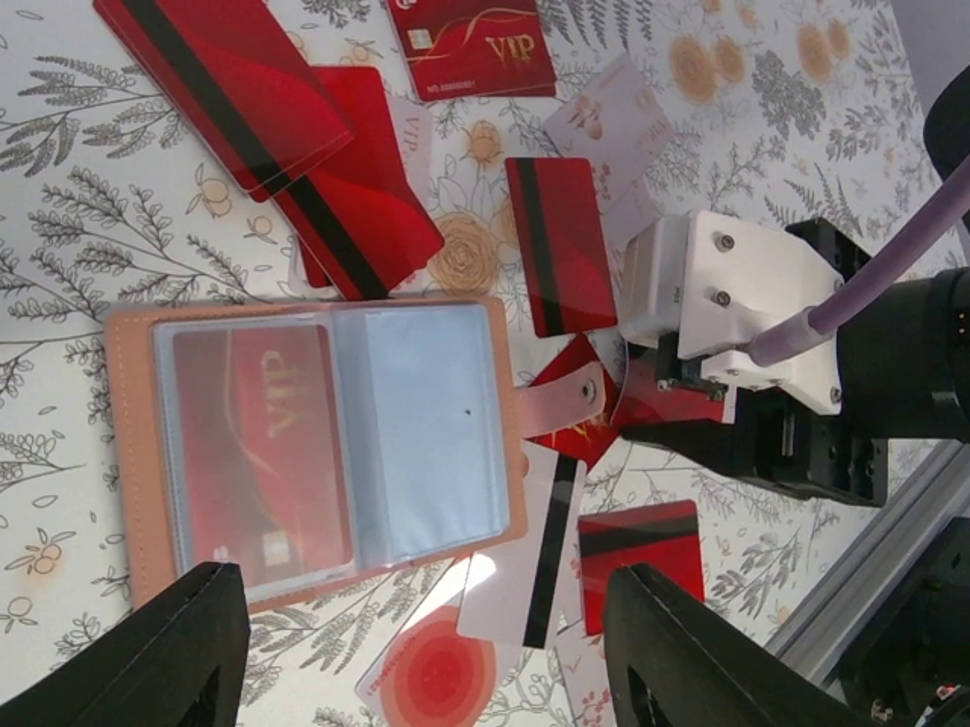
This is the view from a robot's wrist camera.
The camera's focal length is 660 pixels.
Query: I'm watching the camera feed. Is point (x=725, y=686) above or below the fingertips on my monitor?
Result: below
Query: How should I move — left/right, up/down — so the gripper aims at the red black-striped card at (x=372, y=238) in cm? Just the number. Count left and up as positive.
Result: (2.2, 0.6)
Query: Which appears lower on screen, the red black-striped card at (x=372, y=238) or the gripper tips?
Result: the gripper tips
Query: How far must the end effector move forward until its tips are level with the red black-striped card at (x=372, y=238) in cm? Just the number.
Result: 18.3
